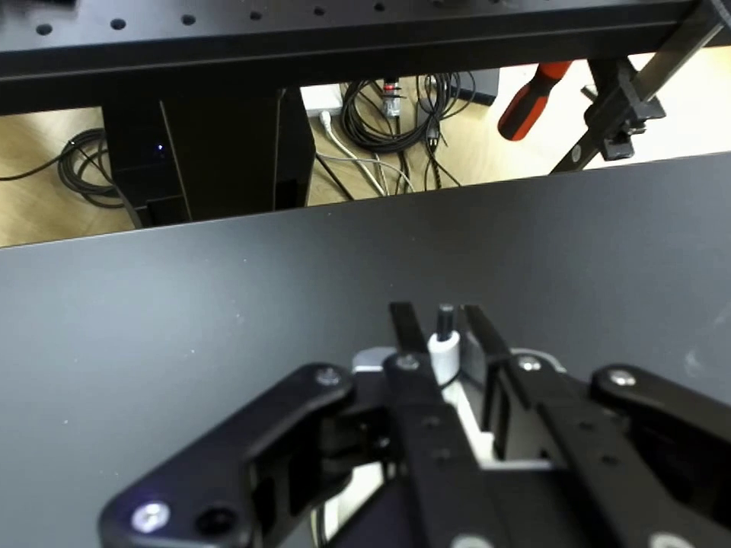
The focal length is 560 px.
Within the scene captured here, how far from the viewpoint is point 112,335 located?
0.258 meters

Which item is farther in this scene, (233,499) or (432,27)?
(432,27)

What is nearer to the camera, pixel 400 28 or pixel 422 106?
pixel 400 28

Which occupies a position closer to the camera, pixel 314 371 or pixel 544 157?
pixel 314 371

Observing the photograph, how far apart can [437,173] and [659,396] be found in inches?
46.59

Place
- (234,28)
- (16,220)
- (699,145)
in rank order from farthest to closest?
(699,145) > (16,220) > (234,28)

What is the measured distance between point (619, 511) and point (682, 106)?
1.674 meters

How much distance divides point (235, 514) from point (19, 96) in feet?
0.806

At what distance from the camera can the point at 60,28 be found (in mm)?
236

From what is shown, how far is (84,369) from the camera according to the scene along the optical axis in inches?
9.86

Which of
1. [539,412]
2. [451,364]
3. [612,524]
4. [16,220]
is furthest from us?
[16,220]

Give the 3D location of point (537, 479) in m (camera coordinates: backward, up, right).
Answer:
(-0.095, -0.034, 0.029)

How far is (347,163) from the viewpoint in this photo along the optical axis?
1.244 metres

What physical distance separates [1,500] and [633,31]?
394 millimetres

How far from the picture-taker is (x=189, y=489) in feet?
0.283

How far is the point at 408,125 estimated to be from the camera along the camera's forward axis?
51.64 inches

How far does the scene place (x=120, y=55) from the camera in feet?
0.803

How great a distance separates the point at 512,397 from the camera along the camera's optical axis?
4.72 inches

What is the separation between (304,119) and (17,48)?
1.430 ft

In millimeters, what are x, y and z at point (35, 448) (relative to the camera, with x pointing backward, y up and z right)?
(-235, -76, -143)

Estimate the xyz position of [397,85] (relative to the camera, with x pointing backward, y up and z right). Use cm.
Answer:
(-133.8, 44.9, 7.6)

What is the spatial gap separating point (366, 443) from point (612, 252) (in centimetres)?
25.0

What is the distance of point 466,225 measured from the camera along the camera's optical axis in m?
0.313
